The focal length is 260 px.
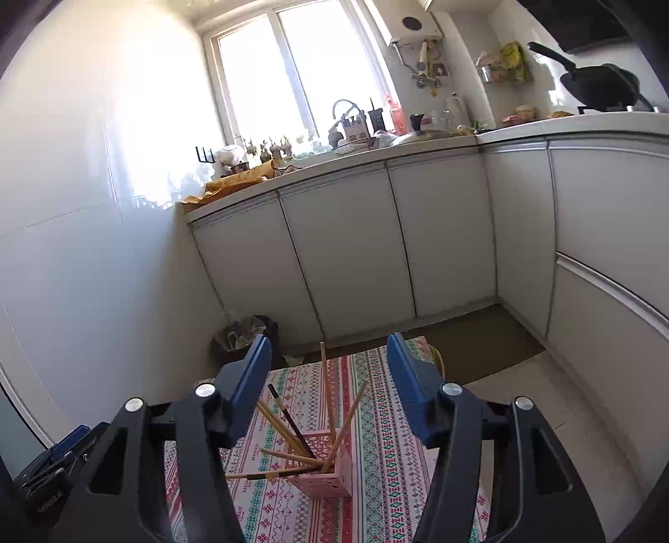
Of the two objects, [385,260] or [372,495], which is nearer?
[372,495]

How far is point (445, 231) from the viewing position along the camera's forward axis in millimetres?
908

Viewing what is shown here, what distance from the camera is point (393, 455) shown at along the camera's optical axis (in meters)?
0.32

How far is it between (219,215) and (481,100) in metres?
1.38

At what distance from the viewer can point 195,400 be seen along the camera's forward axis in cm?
6.6

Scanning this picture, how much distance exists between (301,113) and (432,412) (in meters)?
1.67

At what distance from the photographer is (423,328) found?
1079 mm

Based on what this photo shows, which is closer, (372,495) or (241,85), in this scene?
(372,495)

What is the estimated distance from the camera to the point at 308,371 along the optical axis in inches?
22.58

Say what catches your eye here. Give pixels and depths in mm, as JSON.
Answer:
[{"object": "pink holder", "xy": [324, 476], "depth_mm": 236}]

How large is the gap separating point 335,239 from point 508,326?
2.659 feet

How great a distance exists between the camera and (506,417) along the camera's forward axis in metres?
0.06

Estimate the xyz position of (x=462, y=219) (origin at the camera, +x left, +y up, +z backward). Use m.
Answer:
(-0.508, 0.219, -0.886)

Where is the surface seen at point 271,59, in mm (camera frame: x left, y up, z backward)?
(386, 1435, -1218)

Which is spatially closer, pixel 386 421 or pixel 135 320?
pixel 386 421

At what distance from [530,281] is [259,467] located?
95.3 cm

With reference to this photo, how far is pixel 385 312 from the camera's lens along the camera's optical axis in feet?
3.42

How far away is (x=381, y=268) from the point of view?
971 millimetres
